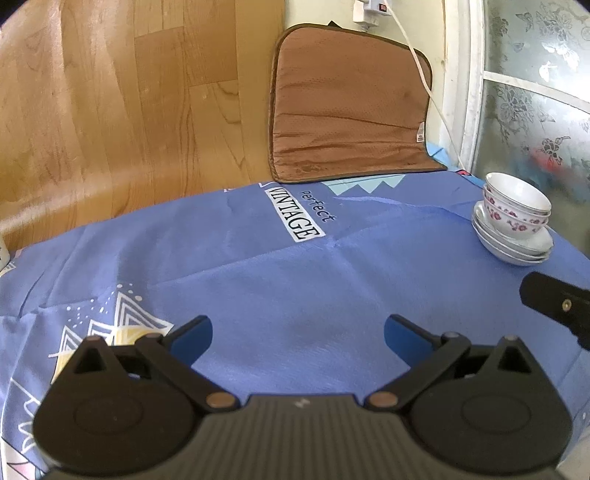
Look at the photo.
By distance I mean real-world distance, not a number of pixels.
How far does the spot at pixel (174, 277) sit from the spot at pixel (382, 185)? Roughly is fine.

Roughly 34 centimeters in a straight line.

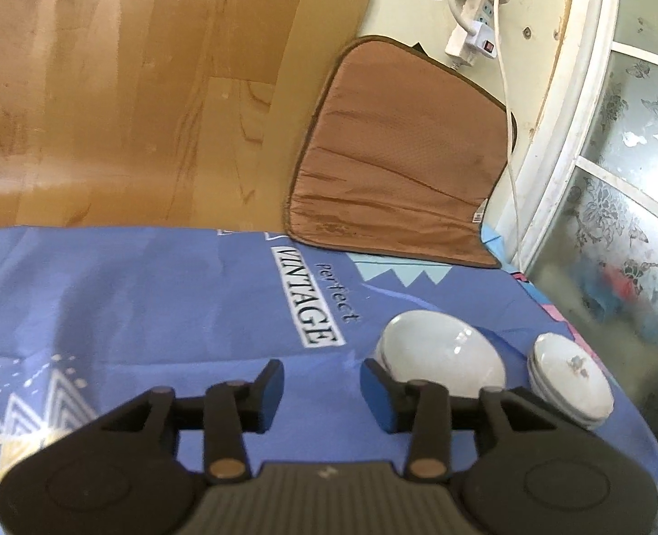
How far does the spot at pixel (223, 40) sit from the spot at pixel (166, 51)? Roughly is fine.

Roughly 7 centimeters in a straight line.

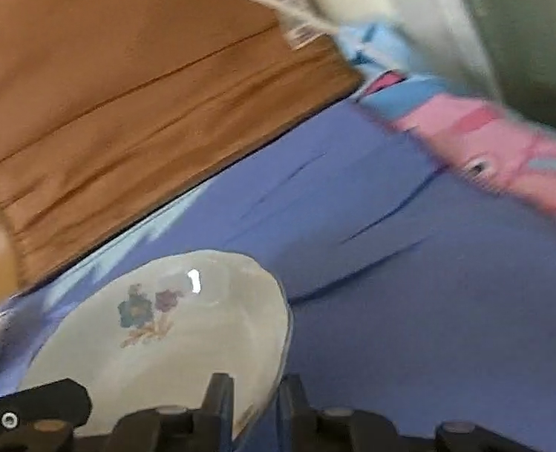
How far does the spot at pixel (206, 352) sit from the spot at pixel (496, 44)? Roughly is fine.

Roughly 45 centimeters in a straight line.

